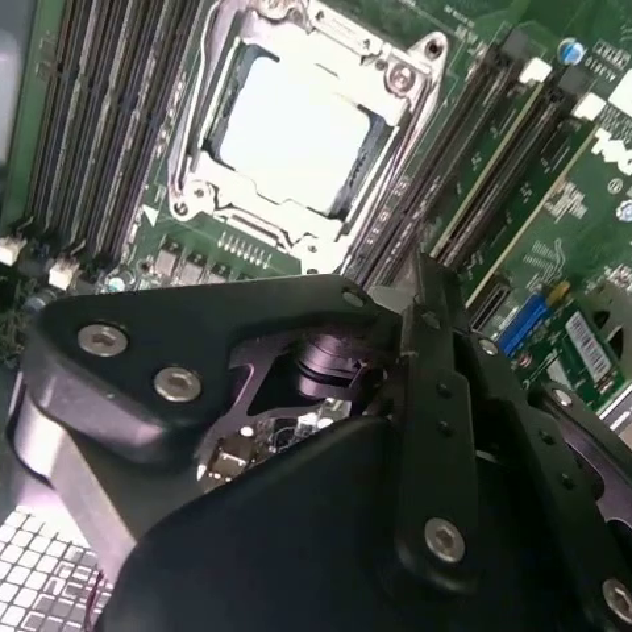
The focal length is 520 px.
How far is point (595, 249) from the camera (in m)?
0.20
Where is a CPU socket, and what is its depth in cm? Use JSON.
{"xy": [310, 111], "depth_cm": 17.5}
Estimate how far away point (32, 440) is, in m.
0.07
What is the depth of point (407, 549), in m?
0.06
